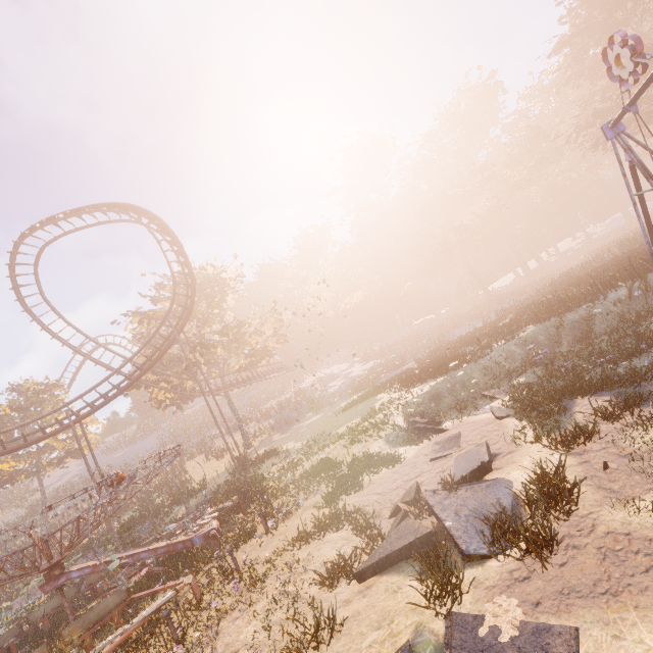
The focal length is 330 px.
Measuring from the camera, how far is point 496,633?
162 inches

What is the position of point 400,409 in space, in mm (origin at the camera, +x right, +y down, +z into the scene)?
(3572, 4015, 15766)

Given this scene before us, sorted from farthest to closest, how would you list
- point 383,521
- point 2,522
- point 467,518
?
point 2,522, point 383,521, point 467,518

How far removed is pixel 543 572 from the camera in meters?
4.58

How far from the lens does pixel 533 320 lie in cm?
1795

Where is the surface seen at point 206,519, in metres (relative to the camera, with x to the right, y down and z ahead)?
(-5.13, 8.28, 13.98)

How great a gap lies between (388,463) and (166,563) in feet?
30.4

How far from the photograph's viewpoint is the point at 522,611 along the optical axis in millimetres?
4227

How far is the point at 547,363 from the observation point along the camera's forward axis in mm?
12562

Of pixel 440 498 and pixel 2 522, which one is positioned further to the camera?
pixel 2 522

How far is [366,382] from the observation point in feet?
127

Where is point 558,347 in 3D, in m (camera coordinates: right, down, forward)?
(10.93, 0.98, 15.38)

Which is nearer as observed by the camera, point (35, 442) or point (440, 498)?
point (440, 498)

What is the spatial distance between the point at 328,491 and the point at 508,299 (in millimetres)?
45576

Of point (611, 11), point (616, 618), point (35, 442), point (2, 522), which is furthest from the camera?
point (2, 522)

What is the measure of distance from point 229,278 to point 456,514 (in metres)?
35.7

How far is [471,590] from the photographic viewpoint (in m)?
4.95

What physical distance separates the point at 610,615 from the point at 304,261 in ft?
209

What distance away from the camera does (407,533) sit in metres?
6.50

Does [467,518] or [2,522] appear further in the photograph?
[2,522]

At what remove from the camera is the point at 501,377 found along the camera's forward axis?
592 inches

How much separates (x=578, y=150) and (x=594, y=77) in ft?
90.0

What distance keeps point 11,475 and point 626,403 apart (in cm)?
4562
